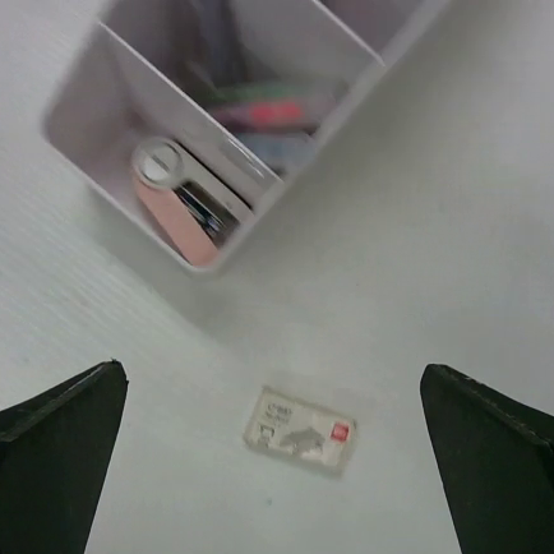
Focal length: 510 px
- The white organiser tray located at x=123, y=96 is on the left or the right of the end effector?
- left
- The white eraser is on the left or the right of the end effector?
- right
- How far forward is the white eraser, measured from the fingertips along where the gripper points? Roughly is fine. Say it as you would aloud.
- four centimetres
